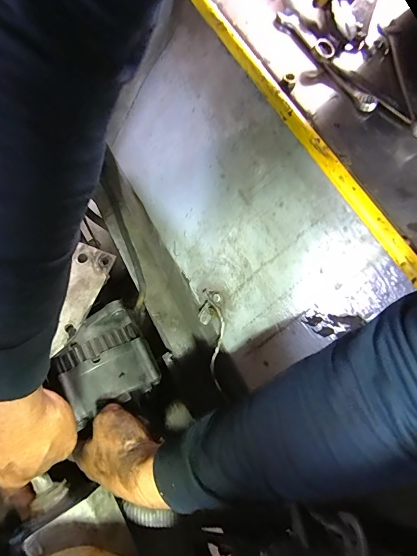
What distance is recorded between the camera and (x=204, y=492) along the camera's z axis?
10.80 inches

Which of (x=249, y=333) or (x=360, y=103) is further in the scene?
(x=249, y=333)

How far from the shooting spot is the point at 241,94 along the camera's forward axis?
382 mm

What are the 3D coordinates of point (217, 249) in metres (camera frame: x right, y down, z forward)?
(0.011, -0.033, 0.418)

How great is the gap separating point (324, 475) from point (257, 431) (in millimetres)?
54

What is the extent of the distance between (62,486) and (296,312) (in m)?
0.297

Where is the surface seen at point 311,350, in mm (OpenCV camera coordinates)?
(104, 73, 357)

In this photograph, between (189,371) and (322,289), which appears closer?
(322,289)

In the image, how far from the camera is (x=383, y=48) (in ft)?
1.225

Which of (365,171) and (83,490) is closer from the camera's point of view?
(365,171)

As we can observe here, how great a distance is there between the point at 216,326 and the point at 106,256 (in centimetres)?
15.2

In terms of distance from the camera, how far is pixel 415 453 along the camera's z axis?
205 millimetres

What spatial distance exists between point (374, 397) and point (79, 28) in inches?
10.50

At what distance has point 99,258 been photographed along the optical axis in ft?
1.242

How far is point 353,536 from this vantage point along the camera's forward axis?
20.1 centimetres

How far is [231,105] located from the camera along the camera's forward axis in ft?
1.280

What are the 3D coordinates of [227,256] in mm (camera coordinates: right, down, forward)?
(22, -25, 412)

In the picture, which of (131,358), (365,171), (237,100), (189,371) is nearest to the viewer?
(365,171)

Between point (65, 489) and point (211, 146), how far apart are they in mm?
398

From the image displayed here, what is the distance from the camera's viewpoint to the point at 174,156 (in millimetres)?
446

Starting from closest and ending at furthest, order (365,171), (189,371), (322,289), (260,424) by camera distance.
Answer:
1. (260,424)
2. (365,171)
3. (322,289)
4. (189,371)

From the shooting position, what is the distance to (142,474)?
30.4cm

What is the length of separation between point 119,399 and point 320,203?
0.304 metres
